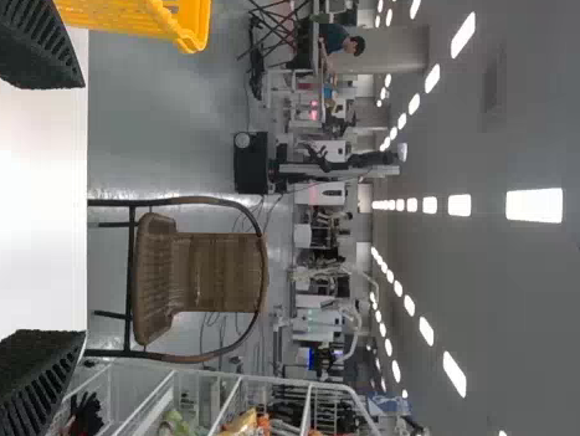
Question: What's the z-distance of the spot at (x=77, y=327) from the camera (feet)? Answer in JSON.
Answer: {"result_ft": 2.0}

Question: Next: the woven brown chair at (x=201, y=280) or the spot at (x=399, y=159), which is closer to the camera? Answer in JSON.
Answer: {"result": "woven brown chair at (x=201, y=280)"}

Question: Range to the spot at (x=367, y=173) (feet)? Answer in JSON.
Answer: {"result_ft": 15.5}

